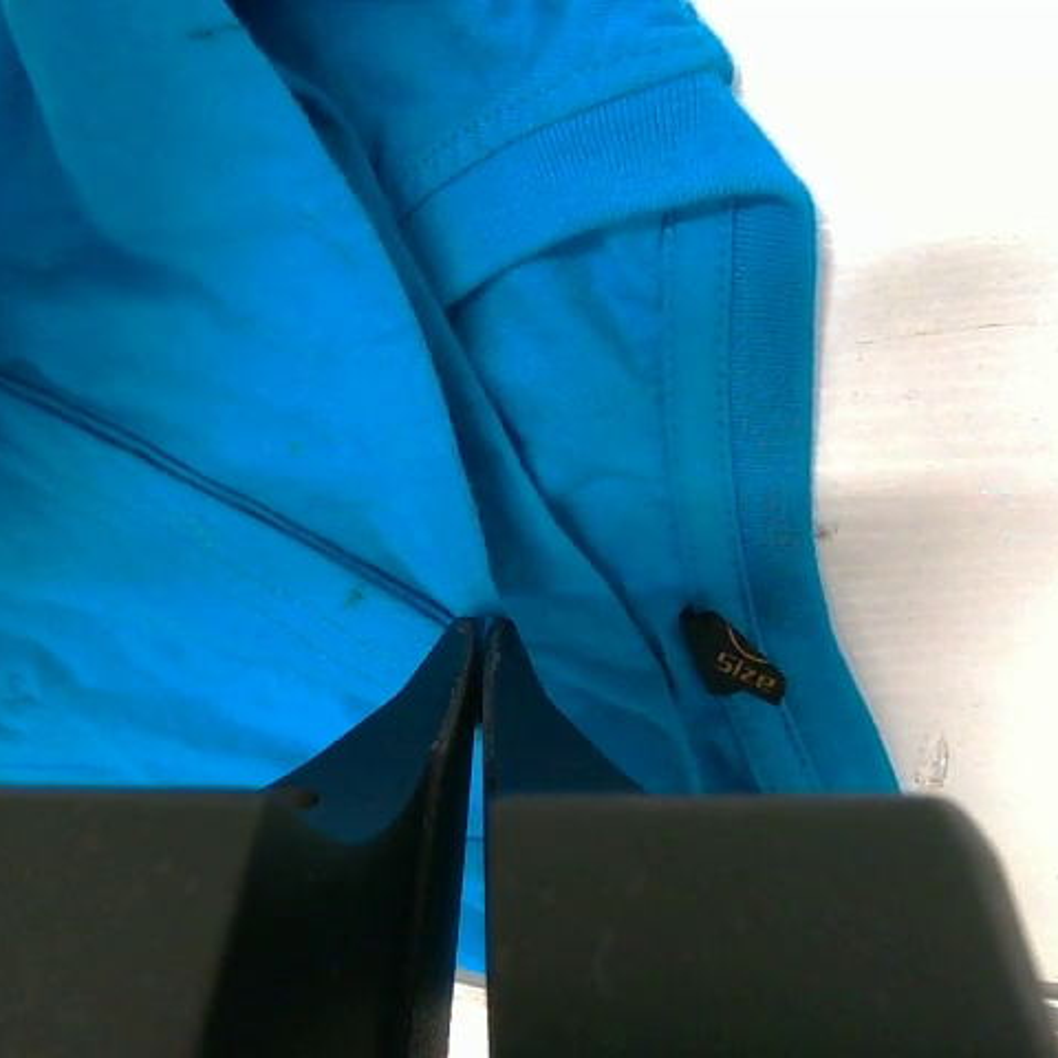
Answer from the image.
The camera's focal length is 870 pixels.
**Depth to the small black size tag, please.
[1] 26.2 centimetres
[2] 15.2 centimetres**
2

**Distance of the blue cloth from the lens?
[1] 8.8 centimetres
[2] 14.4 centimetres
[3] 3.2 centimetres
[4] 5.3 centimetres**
2

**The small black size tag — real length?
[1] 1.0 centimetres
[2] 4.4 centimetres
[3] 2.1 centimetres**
3

